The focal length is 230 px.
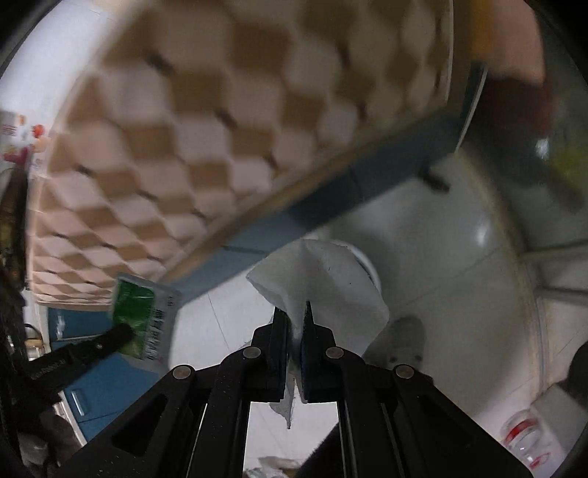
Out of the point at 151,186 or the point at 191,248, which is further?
the point at 191,248

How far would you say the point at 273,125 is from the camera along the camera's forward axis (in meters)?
0.193

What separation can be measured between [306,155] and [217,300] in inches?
28.04

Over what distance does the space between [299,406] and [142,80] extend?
876 mm

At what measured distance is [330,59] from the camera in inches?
5.45

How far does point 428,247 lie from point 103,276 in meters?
0.751

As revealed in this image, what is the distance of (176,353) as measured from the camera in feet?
3.053

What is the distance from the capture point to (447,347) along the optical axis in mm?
502

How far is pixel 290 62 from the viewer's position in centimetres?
13.3

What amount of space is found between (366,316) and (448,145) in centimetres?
61.3

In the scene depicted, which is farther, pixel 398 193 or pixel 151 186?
pixel 398 193

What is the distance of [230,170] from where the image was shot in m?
0.226

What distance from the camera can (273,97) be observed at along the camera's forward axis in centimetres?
16.3

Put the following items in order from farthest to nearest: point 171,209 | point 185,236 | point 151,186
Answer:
point 185,236 > point 171,209 > point 151,186

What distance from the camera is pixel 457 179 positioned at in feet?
1.732

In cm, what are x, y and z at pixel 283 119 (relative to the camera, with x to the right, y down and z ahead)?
(-0.8, -12.0, 18.8)

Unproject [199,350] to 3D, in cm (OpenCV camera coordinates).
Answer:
(-39.9, 43.9, 85.7)

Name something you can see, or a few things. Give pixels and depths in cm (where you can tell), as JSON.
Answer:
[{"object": "crumpled white tissue", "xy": [323, 287], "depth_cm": 12.6}, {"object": "red label", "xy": [519, 430]}]
